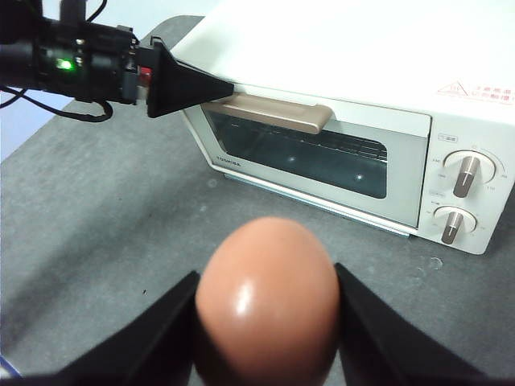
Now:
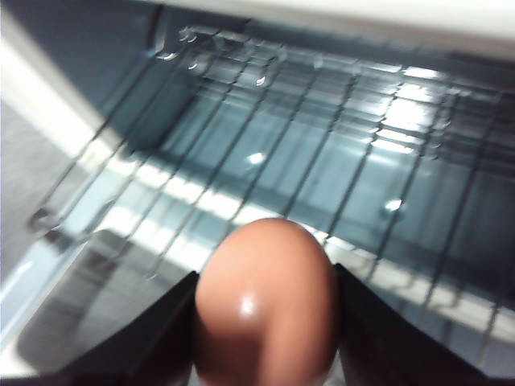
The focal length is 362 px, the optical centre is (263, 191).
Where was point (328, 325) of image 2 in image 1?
on the gripper
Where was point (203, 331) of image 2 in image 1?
on the gripper
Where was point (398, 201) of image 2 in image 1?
[362, 175]
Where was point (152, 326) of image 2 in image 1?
on the gripper
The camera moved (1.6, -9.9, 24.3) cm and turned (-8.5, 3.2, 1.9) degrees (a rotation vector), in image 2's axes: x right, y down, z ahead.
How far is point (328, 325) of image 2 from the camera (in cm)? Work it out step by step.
Match in image 1: it moves with the camera, so can't triangulate
Depth by eye: about 9.1 cm
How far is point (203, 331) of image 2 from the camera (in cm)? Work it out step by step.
Match in image 1: it moves with the camera, so can't triangulate
Depth by eye: about 9.2 cm
